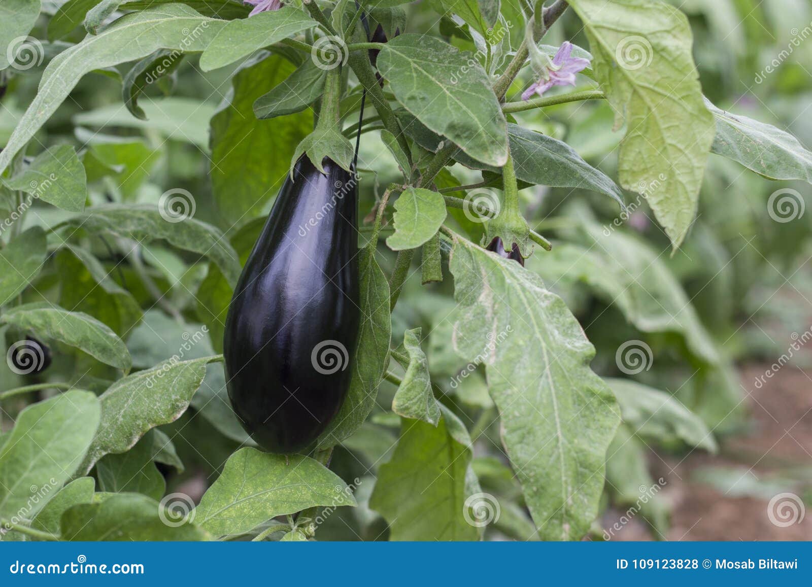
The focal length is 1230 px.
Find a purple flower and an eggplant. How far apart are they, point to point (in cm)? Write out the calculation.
Purple flower: pixel (558, 71), depth ≈ 74.1 cm
Eggplant: pixel (296, 312), depth ≈ 72.1 cm
Offset across the image ≈ 21.2 cm
Depth offset = 74.1 - 72.1 = 2.0 cm
Distance = sqrt(offset across the image^2 + depth offset^2) = sqrt(21.2^2 + 2.0^2) = 21.3 cm
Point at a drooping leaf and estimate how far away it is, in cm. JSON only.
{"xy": [538, 386], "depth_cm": 65.5}
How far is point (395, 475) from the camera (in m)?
0.911
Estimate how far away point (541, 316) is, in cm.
68.3
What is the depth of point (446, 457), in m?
0.886
